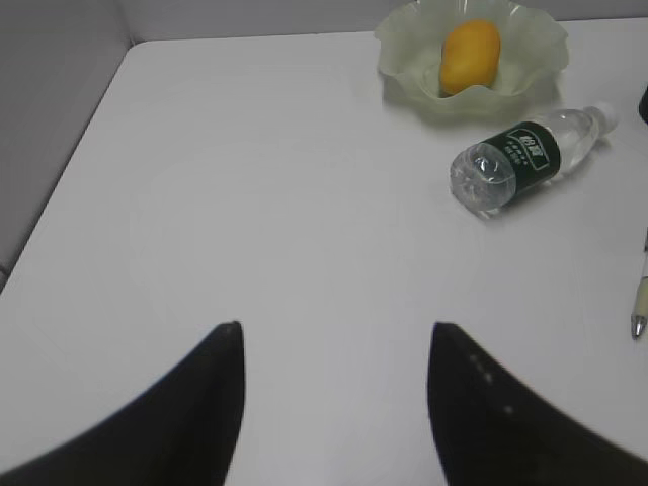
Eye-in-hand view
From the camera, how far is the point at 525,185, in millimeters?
426 millimeters

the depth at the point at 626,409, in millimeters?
329 millimeters

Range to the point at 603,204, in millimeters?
449 millimeters

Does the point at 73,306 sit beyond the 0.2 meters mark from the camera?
yes

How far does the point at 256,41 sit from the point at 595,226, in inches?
18.9 inches

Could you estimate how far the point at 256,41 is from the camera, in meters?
0.680 meters

